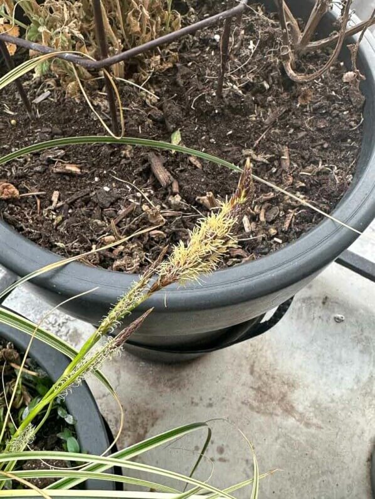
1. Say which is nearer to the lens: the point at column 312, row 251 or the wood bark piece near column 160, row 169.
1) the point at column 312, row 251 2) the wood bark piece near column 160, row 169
1)
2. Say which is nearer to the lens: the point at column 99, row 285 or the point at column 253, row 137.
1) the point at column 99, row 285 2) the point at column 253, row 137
1)
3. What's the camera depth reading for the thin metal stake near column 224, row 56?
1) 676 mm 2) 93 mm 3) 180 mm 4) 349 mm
1)
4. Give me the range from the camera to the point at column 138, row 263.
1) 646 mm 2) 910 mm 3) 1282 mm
1)
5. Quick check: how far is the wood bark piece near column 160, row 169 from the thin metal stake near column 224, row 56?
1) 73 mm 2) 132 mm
2)
